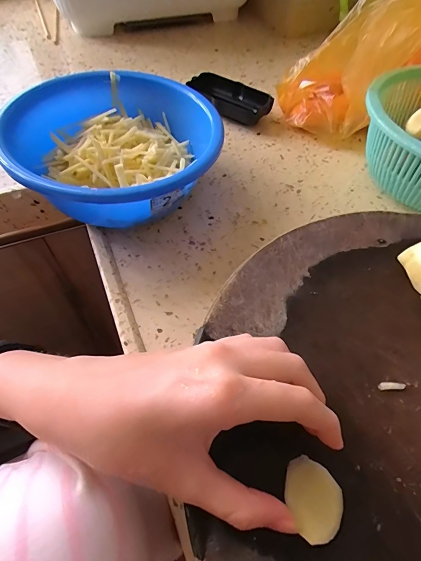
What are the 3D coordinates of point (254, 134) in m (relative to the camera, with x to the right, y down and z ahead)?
(0.055, -0.184, 0.410)

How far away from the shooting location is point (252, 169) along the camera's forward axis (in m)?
0.37

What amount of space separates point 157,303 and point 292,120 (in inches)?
11.45

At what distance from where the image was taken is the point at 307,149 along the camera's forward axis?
1.300ft

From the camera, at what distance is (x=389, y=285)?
238 mm

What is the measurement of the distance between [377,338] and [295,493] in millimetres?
110

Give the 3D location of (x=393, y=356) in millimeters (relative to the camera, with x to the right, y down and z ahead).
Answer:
(115, 48, 207)

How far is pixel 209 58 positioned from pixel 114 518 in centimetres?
61.1

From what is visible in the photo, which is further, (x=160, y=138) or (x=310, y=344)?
(x=160, y=138)

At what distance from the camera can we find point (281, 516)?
0.14 metres

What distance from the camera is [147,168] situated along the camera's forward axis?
0.31 metres

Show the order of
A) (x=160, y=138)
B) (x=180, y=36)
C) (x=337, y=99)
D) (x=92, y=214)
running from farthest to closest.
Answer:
(x=180, y=36) → (x=337, y=99) → (x=160, y=138) → (x=92, y=214)

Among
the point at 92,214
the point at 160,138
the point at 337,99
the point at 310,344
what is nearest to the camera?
the point at 310,344

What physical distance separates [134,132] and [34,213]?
144 millimetres

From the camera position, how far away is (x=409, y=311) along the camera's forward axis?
0.742ft

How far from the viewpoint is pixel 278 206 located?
0.34m

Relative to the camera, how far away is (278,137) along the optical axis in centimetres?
40.8

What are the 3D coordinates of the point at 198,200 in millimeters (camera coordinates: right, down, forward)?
(-13, -84, 341)

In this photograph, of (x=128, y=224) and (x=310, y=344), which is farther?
(x=128, y=224)

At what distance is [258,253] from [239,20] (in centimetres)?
58.9

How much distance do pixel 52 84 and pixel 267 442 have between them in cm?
37.7

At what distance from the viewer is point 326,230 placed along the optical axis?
26.3 centimetres

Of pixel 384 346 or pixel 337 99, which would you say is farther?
pixel 337 99
